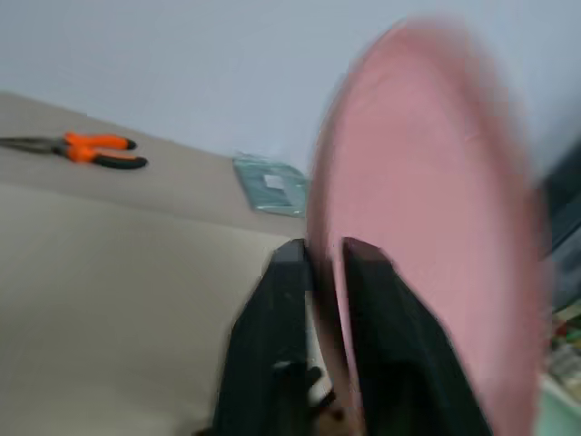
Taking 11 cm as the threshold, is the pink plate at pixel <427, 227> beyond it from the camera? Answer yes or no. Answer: Yes
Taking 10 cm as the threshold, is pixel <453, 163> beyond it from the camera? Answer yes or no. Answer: Yes
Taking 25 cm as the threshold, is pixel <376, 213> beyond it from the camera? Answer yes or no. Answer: No
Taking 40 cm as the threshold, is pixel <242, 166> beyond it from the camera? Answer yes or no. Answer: Yes
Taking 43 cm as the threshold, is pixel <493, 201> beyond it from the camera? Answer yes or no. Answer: No
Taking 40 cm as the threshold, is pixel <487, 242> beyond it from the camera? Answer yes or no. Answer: No
